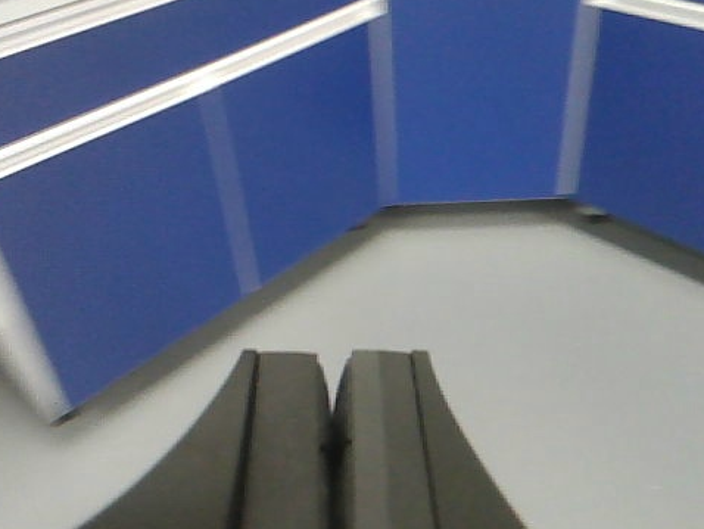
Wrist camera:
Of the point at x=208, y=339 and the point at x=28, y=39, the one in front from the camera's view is the point at x=28, y=39.
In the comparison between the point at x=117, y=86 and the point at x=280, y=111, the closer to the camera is the point at x=117, y=86.
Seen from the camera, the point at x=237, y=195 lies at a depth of 116.9 cm.
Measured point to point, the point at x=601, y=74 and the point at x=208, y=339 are 83.6 cm apart.
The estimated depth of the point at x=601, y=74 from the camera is 125.0 cm.
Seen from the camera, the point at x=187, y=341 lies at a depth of 131.6 cm.
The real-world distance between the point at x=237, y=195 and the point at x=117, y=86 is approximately 27.7 cm.
